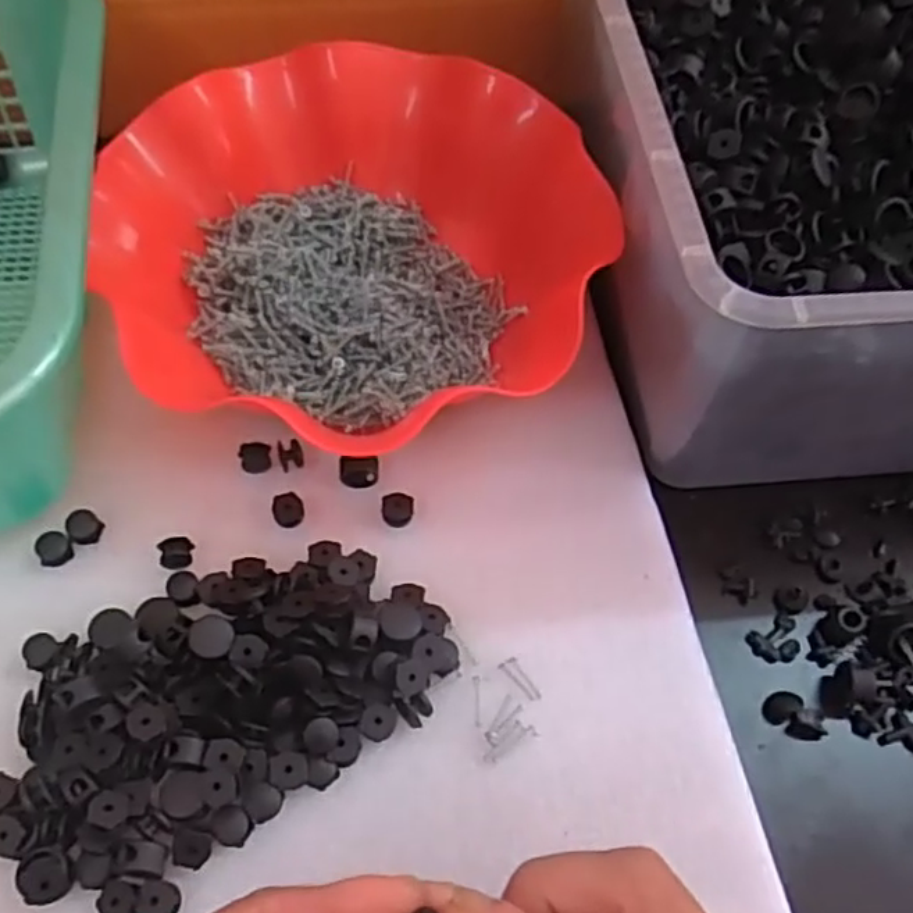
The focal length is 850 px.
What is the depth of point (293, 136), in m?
0.352
